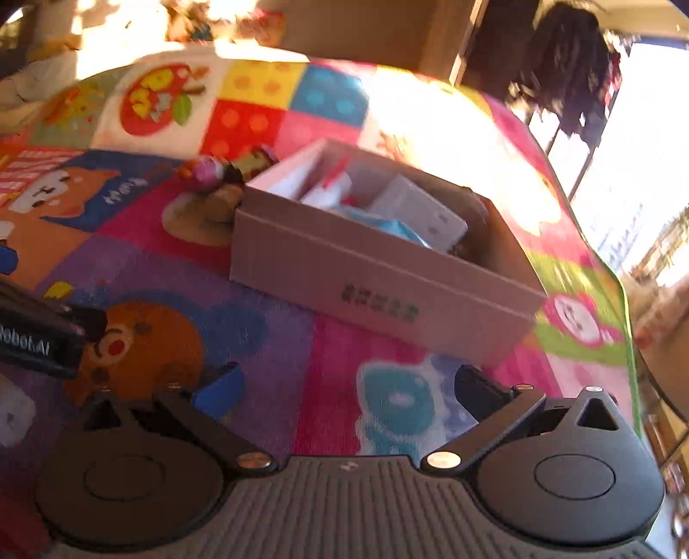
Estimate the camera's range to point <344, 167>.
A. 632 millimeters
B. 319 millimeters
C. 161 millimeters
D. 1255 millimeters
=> B
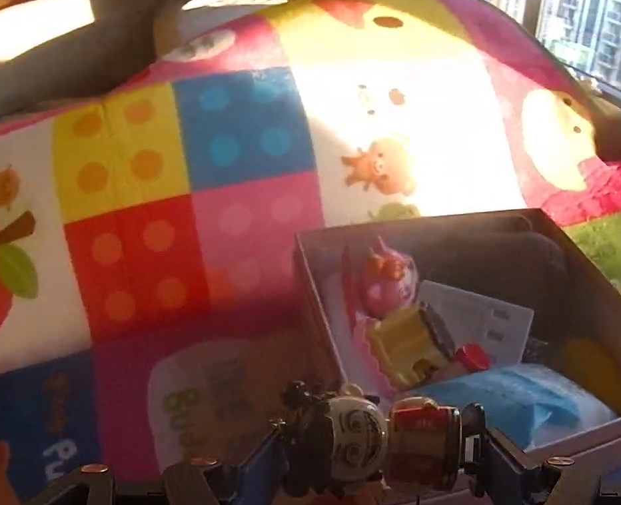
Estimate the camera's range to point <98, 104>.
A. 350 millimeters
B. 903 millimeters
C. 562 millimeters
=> A
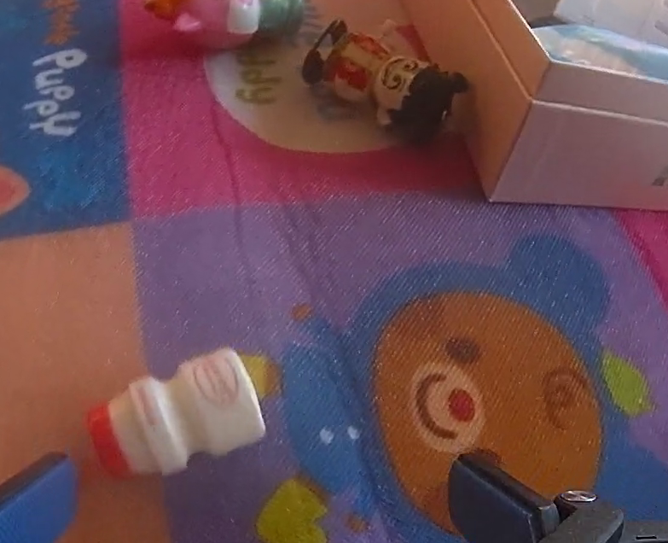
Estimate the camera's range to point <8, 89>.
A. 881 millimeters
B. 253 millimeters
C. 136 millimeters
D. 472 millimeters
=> B
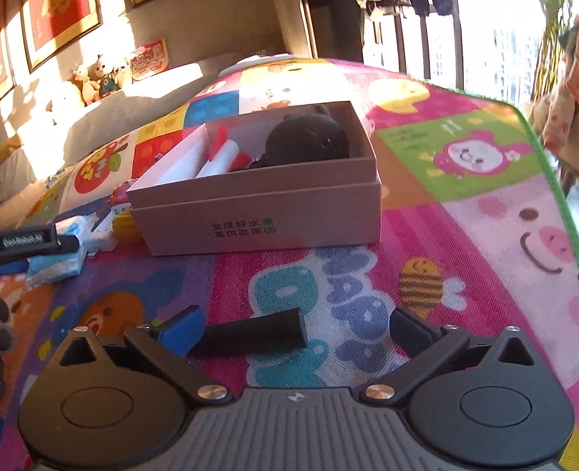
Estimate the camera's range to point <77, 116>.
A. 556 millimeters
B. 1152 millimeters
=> B
